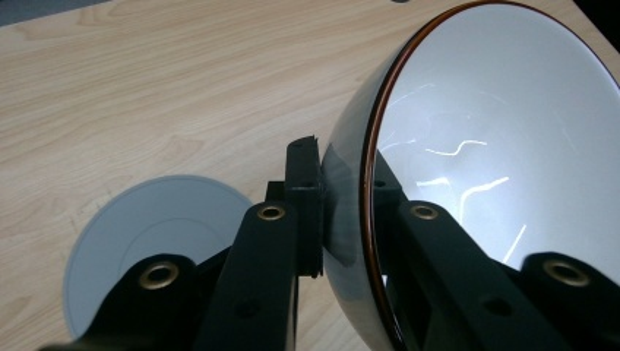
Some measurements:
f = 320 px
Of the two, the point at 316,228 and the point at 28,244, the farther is the point at 28,244.
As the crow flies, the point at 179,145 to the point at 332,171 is 9.1 inches.
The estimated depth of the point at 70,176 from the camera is 10.4 inches.
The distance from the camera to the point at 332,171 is 3.8 inches.
